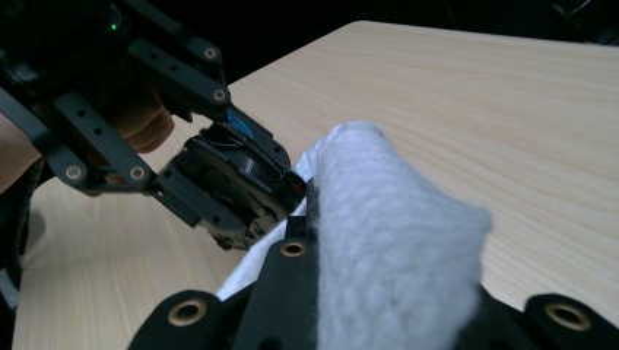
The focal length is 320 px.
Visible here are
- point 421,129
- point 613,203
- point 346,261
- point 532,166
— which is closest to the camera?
point 346,261

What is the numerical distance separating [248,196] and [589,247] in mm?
201

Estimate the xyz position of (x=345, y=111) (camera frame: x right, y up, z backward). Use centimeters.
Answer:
(4.2, 7.3, -36.8)

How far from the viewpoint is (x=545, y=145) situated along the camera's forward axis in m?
0.25

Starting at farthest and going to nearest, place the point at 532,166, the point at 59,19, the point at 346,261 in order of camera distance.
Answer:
the point at 532,166 > the point at 59,19 > the point at 346,261

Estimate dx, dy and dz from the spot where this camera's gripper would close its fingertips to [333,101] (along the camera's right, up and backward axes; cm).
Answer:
(2.2, 9.8, -28.2)

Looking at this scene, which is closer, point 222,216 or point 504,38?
point 222,216

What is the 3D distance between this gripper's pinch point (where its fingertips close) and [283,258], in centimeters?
4.6

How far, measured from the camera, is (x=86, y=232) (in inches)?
12.62

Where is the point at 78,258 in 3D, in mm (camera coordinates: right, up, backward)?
(-215, -79, -294)

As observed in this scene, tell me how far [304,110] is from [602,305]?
0.32 m

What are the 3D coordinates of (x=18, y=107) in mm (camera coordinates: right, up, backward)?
(-111, 26, -120)

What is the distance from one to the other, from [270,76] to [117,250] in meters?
0.33

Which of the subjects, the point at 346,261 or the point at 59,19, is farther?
the point at 59,19

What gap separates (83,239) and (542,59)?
52.1cm

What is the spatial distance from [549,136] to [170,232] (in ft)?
1.11

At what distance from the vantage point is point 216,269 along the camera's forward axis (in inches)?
9.64

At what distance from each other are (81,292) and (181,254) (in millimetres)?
88

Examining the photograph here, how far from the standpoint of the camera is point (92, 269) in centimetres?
27.9

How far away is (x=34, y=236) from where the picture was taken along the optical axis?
1.110 feet

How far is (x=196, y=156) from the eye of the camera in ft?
0.44

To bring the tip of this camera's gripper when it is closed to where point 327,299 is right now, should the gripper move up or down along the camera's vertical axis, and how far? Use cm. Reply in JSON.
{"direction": "down", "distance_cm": 1.7}

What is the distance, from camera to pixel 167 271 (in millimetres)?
255

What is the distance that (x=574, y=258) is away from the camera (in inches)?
7.25

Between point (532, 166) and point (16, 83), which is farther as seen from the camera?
point (532, 166)

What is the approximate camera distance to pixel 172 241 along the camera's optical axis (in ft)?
0.92

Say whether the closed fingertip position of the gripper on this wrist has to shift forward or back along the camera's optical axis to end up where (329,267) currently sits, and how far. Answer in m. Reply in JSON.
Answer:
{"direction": "back", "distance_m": 0.047}
